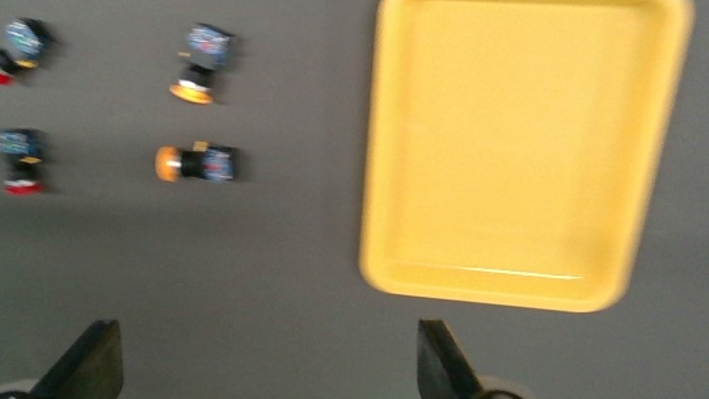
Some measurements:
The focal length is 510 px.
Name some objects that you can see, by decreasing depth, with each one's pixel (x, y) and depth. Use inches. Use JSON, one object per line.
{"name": "small toy figure", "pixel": [209, 162], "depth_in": 21.7}
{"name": "small toy figure", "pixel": [209, 46], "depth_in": 20.2}

